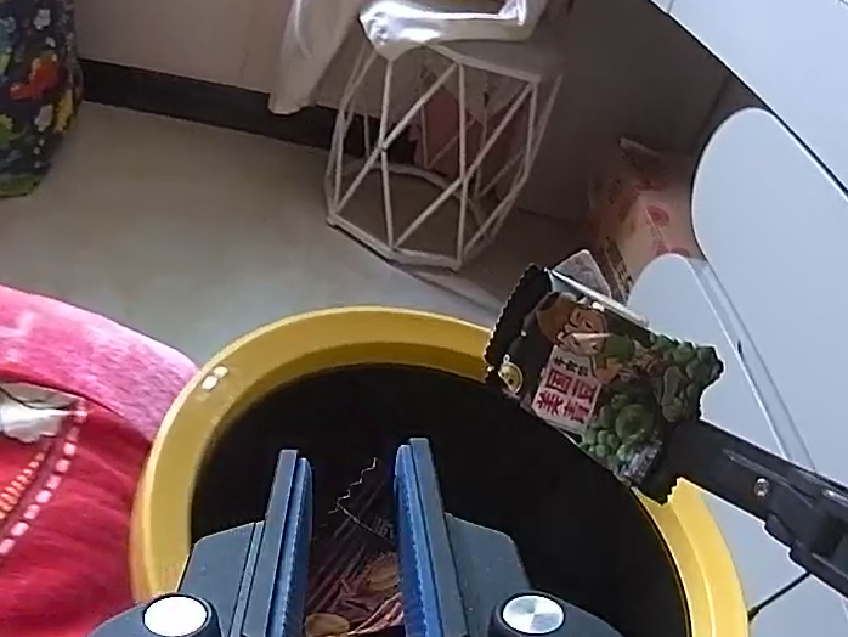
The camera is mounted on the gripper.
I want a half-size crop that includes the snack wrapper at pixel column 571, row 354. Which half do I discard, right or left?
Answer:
Left
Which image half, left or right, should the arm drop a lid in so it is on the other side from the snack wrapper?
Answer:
Left
